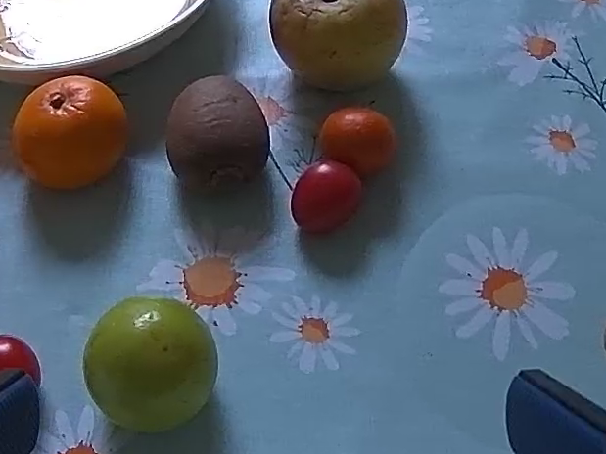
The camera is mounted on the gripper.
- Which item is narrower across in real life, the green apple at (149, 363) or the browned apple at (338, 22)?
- The green apple
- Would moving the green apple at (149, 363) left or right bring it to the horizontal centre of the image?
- Right
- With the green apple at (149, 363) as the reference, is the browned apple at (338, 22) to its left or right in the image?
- Right
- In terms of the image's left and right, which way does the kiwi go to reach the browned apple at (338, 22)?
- Right
